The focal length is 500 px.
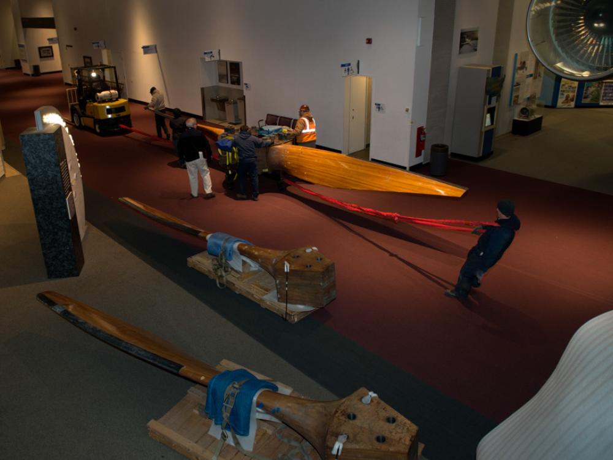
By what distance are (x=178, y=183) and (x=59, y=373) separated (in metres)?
6.58

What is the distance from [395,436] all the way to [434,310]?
342 cm

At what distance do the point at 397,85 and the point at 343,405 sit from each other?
30.4 ft

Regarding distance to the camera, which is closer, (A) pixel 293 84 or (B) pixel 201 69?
(A) pixel 293 84

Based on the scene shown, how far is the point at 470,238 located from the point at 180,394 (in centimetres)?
559

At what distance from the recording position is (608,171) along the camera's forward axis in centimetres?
1181

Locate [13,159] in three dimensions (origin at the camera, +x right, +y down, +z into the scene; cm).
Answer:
(-784, -188, 1345)

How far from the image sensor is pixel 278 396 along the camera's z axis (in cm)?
373

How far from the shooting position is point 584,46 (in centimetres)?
371

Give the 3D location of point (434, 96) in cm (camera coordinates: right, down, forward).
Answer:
(304, -316, 1190)

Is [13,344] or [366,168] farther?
[366,168]

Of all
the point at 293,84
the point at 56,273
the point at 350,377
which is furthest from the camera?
the point at 293,84

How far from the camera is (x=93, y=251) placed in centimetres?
823

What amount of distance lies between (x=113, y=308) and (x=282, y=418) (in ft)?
12.7

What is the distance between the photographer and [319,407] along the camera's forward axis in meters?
3.53

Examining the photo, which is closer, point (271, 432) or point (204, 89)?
point (271, 432)

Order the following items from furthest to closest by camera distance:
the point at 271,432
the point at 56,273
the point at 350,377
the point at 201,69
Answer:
the point at 201,69
the point at 56,273
the point at 350,377
the point at 271,432

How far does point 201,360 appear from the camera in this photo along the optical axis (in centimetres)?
561

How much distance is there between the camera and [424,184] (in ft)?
27.4

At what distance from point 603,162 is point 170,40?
550 inches

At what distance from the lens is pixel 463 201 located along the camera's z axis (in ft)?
33.8

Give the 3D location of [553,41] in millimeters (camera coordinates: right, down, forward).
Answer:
(1903, -1453, 3873)

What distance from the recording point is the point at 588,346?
2.02 meters
